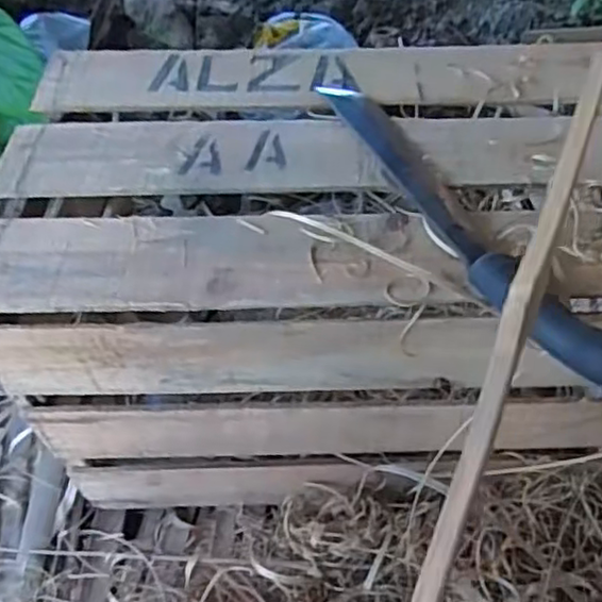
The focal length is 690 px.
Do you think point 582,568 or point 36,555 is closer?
point 582,568

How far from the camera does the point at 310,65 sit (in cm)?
69.9

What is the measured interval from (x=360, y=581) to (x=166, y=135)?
459 mm

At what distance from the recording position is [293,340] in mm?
530

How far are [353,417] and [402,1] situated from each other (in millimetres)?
1141

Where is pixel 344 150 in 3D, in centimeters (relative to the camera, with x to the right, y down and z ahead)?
(3.8, -13.1, 60.8)

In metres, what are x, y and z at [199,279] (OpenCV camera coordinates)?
(-0.077, -0.016, 0.537)

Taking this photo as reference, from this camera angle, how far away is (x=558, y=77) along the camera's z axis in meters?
0.66

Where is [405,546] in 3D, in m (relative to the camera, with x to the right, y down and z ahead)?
(0.102, 0.238, 0.648)

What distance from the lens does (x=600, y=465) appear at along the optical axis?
0.64 meters

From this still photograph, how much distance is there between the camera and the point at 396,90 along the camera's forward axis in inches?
26.43

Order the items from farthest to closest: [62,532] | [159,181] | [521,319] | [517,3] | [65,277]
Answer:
[517,3] > [62,532] > [159,181] > [65,277] > [521,319]

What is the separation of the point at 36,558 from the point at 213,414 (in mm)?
304

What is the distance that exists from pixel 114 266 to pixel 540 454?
1.440 feet

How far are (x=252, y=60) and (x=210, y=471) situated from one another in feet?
1.39

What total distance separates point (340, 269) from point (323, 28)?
825 millimetres

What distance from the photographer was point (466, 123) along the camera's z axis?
2.057ft

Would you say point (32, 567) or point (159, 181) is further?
point (32, 567)

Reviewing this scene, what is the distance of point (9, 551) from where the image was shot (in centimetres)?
76.8

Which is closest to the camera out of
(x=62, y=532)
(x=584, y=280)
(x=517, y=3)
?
(x=584, y=280)

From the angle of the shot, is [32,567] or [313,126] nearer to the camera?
[313,126]

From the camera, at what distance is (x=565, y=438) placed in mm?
607

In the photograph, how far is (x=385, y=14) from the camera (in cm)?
144.4
